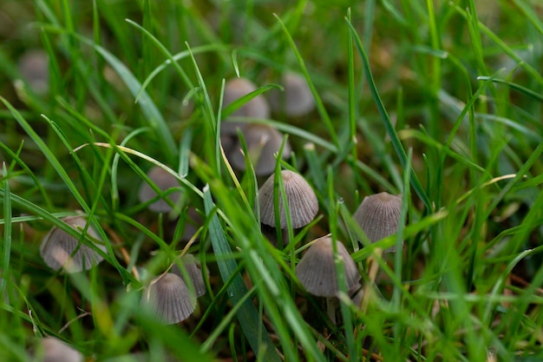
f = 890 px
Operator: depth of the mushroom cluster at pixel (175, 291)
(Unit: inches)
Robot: About 8.7 inches from the camera.
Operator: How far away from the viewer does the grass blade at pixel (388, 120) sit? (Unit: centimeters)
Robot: 23.9 centimeters from the camera.
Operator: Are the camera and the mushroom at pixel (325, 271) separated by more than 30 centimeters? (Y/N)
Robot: N
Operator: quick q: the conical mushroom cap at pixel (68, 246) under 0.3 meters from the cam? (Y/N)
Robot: Y
